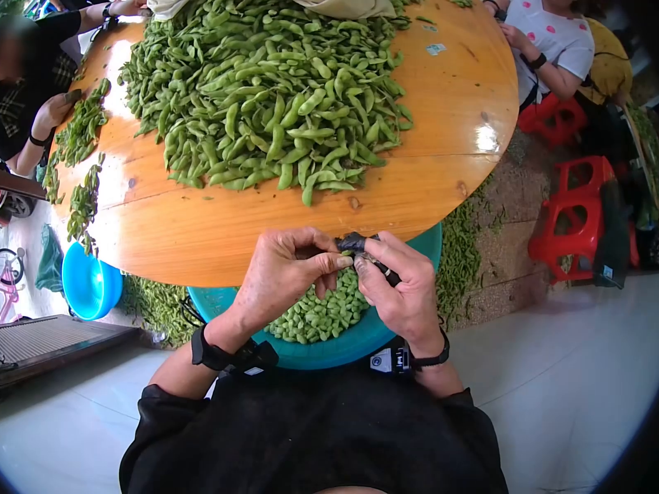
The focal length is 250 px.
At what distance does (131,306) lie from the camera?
3.196 feet

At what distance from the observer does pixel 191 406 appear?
0.22 meters

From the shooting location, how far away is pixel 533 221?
1.15 metres

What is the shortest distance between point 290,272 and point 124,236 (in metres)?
0.28

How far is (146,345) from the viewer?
37.13 inches

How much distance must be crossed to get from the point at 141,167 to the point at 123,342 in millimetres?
1121

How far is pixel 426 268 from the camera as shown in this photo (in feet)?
0.73

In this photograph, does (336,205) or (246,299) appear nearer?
(246,299)

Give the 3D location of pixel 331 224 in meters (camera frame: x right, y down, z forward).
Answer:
(0.002, -0.027, 0.303)

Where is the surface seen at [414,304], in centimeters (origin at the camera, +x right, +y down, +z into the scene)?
(8.0, 5.4, 22.3)

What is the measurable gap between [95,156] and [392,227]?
50.9 centimetres

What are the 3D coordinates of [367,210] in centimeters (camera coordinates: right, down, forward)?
(4.7, -4.4, 30.5)

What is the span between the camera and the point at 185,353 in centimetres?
25.3

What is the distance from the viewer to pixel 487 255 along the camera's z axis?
3.727ft

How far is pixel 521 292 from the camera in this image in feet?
3.83

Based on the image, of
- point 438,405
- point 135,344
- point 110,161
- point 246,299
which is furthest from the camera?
point 135,344

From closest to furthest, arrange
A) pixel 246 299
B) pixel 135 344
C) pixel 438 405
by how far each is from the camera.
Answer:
pixel 246 299, pixel 438 405, pixel 135 344

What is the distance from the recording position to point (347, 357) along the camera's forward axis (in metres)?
0.32

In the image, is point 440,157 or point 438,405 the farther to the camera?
point 440,157

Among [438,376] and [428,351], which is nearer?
[428,351]

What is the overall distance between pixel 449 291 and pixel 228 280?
1064mm

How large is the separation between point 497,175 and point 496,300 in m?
0.69

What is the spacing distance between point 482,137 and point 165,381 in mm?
562
